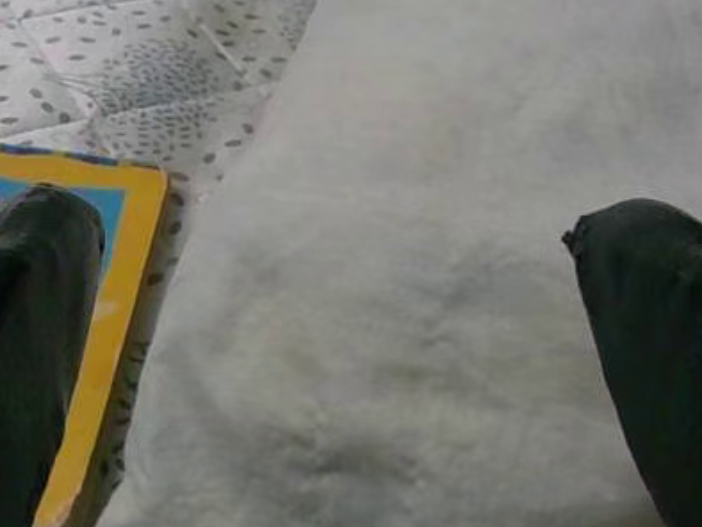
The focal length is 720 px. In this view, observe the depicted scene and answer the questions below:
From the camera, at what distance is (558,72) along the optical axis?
182 mm

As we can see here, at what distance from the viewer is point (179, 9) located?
1.419 feet

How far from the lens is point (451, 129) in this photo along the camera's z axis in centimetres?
18.2

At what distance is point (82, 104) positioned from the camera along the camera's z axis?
1.170ft

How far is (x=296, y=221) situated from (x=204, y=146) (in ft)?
0.609

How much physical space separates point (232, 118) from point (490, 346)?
0.248m

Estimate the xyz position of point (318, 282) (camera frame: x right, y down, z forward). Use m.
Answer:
(-0.008, 0.004, 0.179)

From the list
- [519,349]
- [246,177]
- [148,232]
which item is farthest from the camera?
[148,232]

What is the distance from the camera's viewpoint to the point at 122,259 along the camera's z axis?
28.7cm

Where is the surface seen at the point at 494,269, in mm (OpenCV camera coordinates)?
(31, 1, 164)

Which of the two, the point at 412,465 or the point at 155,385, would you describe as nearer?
the point at 412,465

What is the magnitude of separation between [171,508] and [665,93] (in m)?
0.164

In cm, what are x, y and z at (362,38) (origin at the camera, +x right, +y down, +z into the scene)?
(0.3, -7.0, 22.2)

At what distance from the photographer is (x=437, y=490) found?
0.548ft

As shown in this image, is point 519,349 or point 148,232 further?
point 148,232

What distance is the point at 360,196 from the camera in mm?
181

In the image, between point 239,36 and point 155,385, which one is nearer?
point 155,385

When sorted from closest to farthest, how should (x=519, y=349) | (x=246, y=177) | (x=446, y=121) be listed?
(x=519, y=349) < (x=446, y=121) < (x=246, y=177)

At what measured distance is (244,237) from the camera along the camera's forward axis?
0.192 m

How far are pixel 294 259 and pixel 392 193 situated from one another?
0.097 ft

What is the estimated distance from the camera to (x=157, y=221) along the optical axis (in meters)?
0.304

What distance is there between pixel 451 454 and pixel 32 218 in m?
0.111
